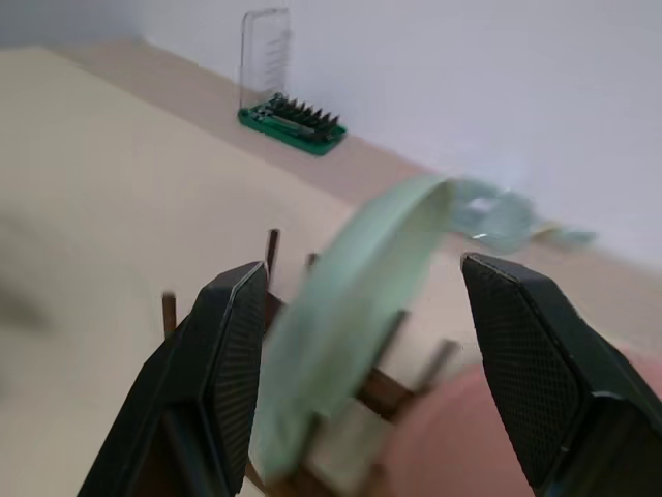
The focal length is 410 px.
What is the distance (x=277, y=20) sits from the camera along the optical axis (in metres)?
0.668

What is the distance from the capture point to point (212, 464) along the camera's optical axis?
6.4 cm

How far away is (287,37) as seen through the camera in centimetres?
67.3

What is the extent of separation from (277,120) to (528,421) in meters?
0.633

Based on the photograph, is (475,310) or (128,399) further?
(475,310)

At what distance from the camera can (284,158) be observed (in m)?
0.609

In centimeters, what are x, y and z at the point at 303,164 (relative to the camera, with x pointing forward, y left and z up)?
(60.6, 3.2, 12.4)

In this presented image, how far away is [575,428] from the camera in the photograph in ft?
0.198

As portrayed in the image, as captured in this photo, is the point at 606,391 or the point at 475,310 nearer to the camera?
the point at 606,391

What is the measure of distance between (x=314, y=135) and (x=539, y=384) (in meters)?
0.606

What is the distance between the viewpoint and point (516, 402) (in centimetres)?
7.5

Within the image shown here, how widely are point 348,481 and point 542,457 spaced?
0.742ft

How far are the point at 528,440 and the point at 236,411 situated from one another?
0.052m

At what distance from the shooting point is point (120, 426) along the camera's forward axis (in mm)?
58

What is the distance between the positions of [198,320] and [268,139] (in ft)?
1.997

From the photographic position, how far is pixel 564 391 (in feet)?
0.203

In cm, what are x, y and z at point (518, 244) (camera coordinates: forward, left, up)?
(53.6, -25.6, 0.4)

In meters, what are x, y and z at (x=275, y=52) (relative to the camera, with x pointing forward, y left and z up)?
(0.680, 0.083, 0.328)

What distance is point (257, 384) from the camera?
0.283 feet

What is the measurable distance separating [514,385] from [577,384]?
0.017 metres
